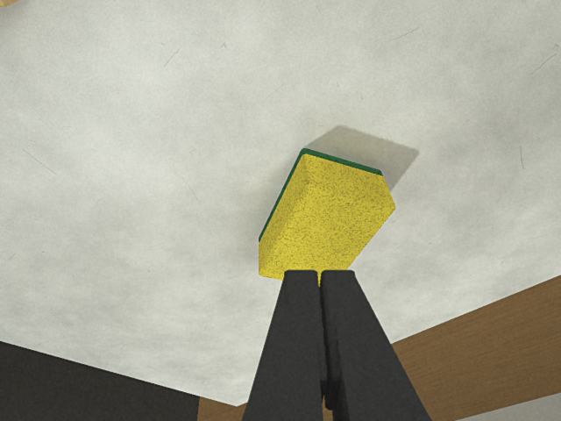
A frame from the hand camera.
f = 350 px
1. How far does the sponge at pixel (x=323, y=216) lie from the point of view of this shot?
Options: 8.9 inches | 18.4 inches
8.9 inches
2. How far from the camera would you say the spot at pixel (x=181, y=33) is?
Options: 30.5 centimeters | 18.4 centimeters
18.4 centimeters
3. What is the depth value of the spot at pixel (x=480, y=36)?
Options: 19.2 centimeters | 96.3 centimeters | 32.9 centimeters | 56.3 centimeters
19.2 centimeters
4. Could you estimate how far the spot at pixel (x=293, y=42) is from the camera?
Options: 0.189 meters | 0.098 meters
0.189 meters
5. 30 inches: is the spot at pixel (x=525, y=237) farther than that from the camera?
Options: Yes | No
No
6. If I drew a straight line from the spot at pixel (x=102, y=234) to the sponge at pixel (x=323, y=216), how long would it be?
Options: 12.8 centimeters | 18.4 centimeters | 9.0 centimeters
18.4 centimeters
